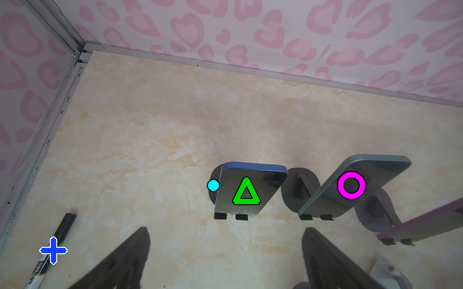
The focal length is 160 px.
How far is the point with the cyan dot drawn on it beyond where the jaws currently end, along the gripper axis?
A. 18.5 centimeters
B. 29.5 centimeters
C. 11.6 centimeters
A
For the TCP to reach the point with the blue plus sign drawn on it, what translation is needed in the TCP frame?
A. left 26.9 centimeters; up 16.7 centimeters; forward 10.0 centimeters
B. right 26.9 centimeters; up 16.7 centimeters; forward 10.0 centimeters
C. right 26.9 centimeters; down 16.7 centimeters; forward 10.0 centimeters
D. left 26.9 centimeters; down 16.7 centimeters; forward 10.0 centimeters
D
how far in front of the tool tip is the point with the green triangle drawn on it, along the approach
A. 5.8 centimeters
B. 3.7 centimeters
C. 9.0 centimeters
C
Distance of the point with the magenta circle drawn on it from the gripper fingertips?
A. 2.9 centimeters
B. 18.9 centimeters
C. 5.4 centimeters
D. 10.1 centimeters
B
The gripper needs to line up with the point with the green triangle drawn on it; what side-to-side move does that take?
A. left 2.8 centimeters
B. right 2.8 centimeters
B
